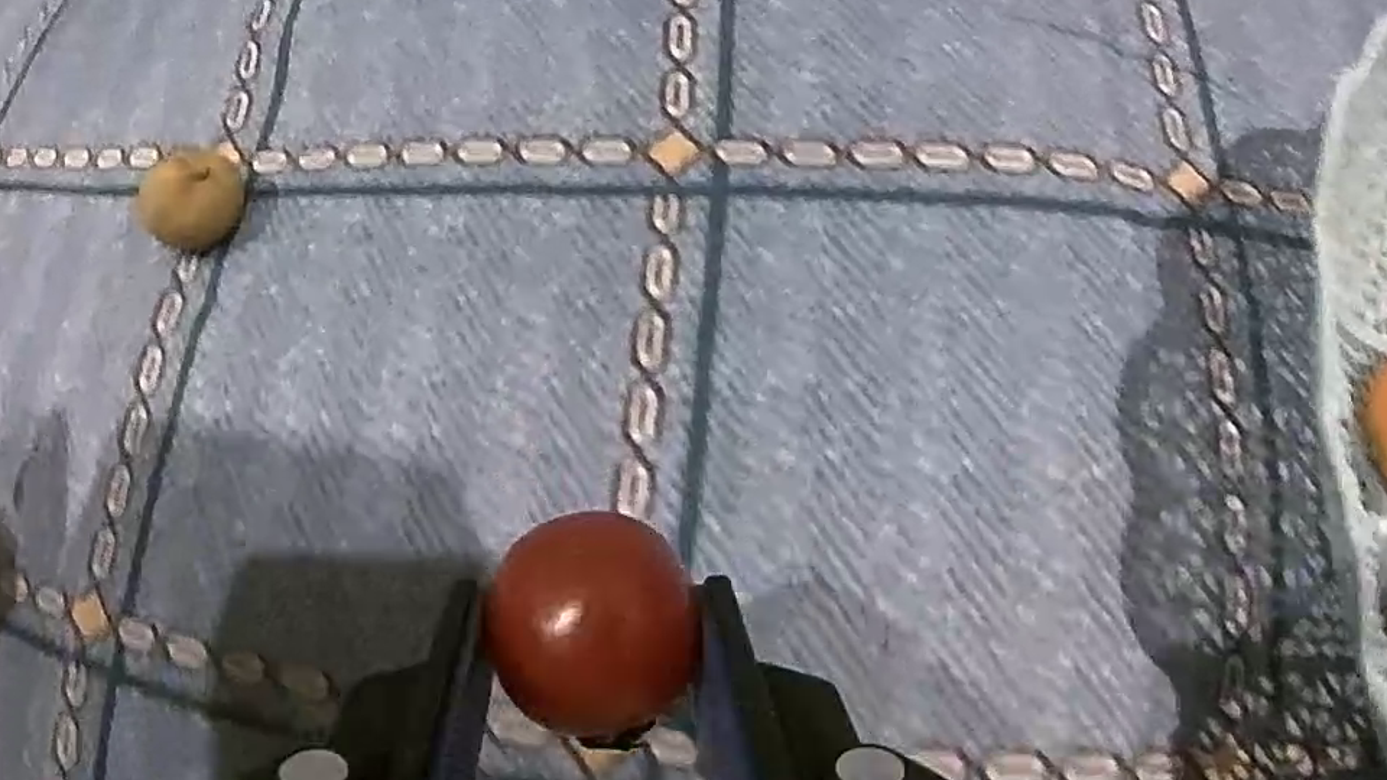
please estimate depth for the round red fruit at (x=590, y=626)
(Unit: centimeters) 10.5cm
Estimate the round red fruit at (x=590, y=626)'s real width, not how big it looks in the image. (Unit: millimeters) 28mm
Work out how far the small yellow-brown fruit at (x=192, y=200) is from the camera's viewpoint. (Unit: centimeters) 21.0cm
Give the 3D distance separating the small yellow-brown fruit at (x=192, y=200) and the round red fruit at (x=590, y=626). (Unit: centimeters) 16.5cm
